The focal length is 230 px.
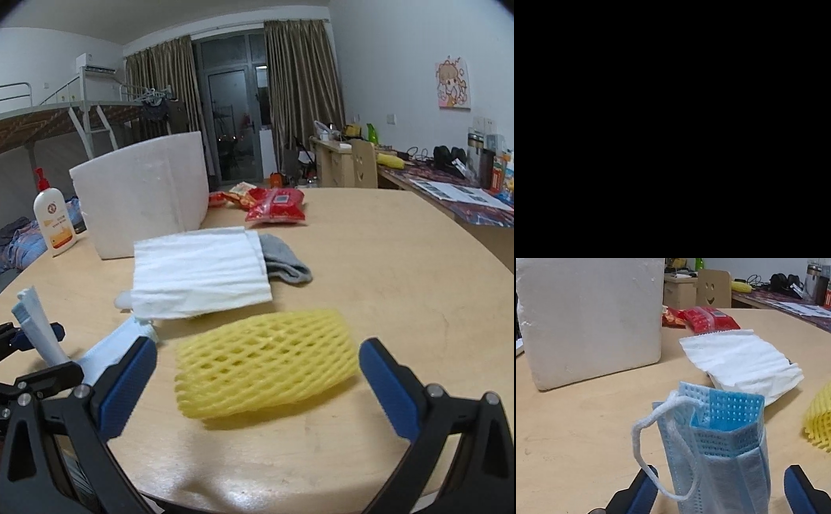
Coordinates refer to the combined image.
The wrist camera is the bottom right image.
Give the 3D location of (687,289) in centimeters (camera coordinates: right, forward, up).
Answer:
(7.9, 164.0, 73.7)

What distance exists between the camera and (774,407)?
214 millimetres

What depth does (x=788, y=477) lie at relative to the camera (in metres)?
0.10

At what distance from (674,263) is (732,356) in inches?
113.12

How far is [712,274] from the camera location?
3.372 feet

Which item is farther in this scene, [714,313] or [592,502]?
[714,313]

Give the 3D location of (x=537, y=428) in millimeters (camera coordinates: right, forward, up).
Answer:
(-136, 195, -37)

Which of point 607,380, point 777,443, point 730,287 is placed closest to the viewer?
point 777,443

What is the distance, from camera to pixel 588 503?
0.426 ft

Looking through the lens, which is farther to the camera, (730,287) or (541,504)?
(730,287)

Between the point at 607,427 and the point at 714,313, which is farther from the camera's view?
the point at 714,313

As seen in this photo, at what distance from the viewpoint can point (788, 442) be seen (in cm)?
17.0

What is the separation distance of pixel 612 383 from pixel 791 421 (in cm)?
19.9

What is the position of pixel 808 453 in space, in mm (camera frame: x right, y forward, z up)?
(108, 157, -54)

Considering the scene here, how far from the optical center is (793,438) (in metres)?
0.17

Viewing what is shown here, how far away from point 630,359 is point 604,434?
4.66 inches

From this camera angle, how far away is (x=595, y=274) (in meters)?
0.21

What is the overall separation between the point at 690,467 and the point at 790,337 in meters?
0.44

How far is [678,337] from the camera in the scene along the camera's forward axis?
1.303 feet

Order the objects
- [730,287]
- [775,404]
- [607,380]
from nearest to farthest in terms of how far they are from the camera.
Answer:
[775,404]
[607,380]
[730,287]

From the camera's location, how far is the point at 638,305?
250 millimetres

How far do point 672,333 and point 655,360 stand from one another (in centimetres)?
13.2

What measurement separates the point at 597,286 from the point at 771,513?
25.6cm
